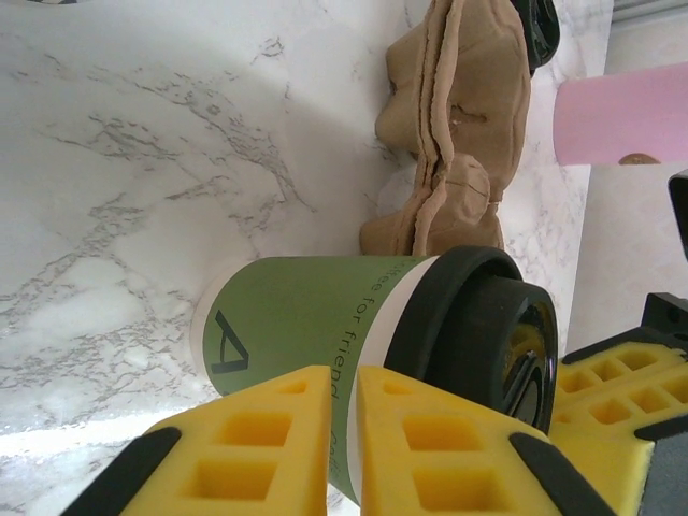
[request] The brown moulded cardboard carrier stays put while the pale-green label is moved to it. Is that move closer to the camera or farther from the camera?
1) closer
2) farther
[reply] 2) farther
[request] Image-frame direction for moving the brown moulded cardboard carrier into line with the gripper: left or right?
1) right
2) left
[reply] 2) left
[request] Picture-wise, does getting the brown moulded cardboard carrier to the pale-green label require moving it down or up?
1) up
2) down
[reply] 2) down
